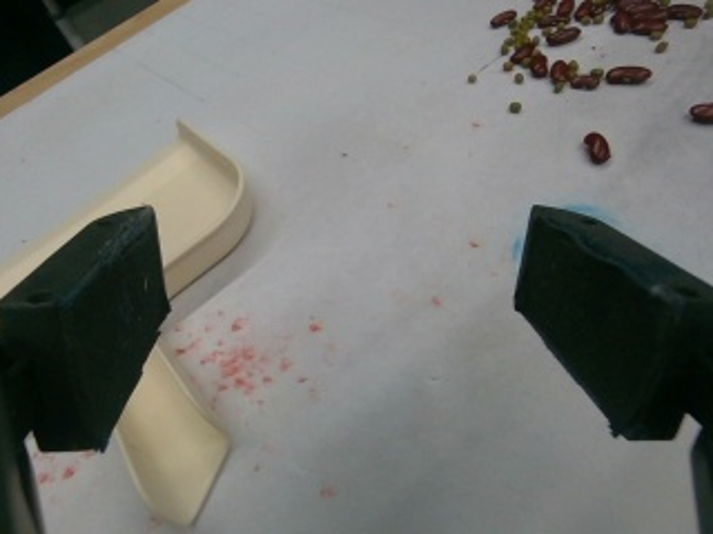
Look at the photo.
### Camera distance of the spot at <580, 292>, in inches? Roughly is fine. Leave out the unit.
4

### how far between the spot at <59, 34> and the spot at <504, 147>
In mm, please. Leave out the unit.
1737

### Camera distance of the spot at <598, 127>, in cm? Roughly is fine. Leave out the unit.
22

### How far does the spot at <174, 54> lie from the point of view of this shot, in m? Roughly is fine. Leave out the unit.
0.35

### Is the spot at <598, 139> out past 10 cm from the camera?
Yes.

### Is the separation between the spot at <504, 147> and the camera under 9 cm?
No.

